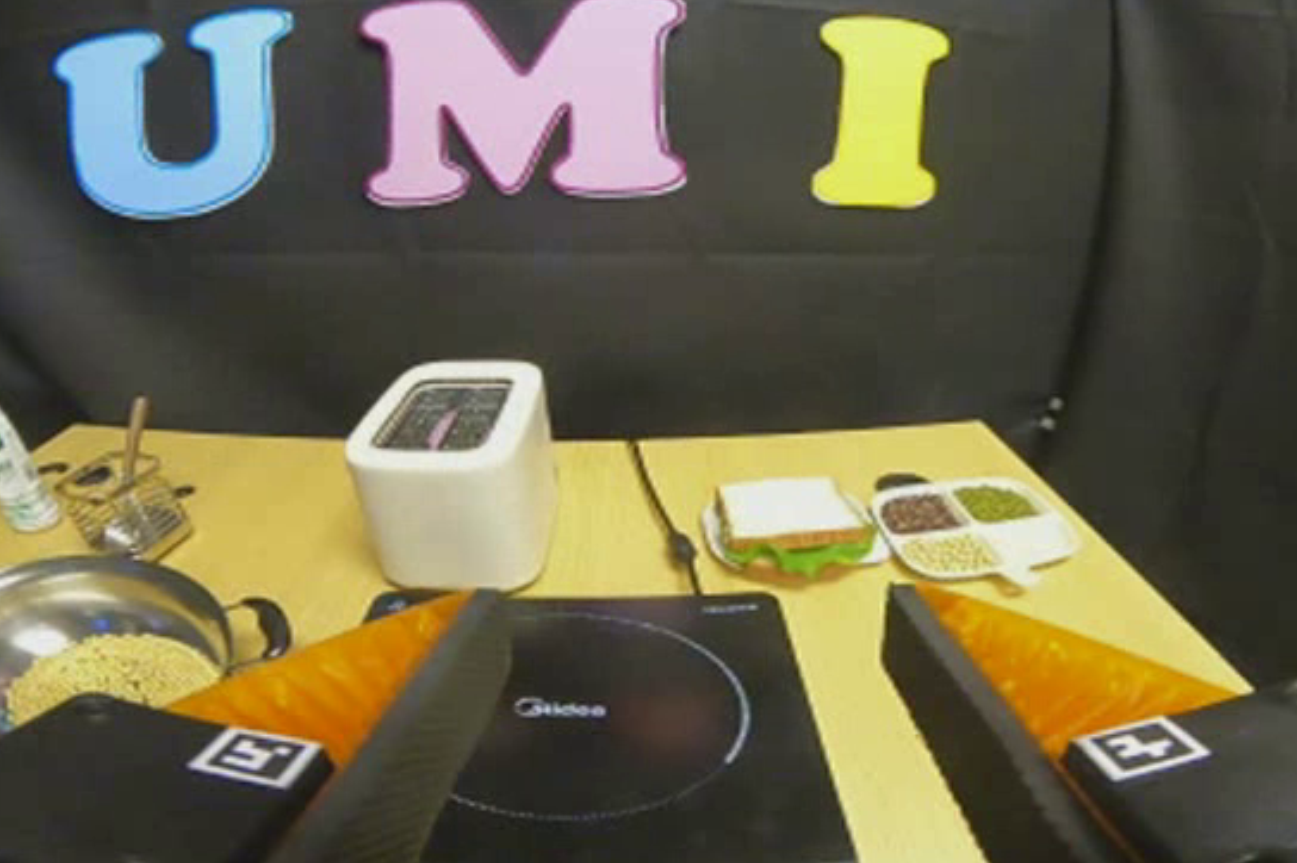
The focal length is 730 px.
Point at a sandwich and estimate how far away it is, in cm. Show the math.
Location: (797, 530)
Edges: (719, 532), (869, 524)
Apparent size = sqrt((869 - 719)**2 + (532 - 524)**2) = 150 px
Physical size ~ 11.3 cm
Depth = focal length * physical size / apparent size = 730 * 11.3 / 150 = 55.0 cm
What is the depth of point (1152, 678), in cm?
8.4
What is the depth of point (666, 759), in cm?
30.0
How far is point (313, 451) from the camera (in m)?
0.738
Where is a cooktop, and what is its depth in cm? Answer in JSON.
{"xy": [640, 835], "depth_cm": 24.7}
